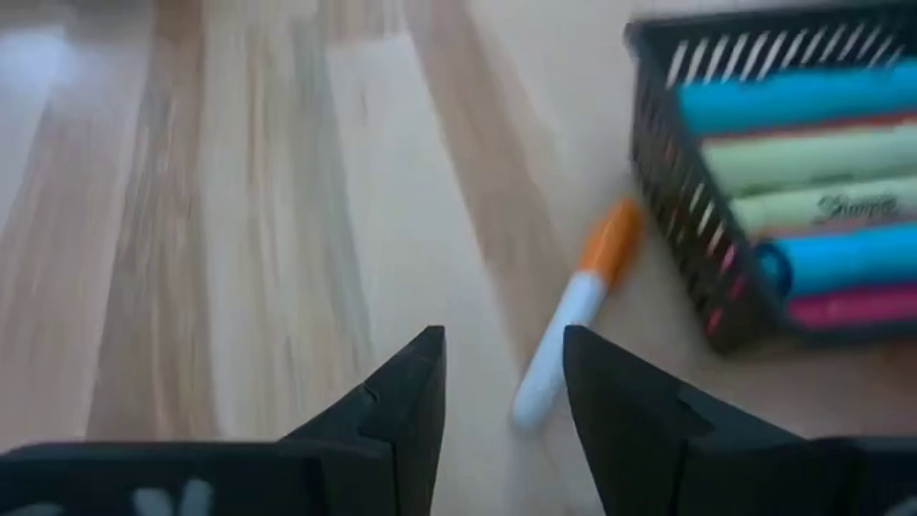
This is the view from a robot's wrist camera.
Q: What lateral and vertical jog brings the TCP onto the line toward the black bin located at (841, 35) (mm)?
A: right by 119 mm / up by 72 mm
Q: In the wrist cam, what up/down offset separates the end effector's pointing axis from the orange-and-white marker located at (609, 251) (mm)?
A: up by 4 mm
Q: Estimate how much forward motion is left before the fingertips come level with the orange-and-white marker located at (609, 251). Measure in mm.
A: 51 mm
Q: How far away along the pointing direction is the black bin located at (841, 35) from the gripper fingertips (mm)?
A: 79 mm
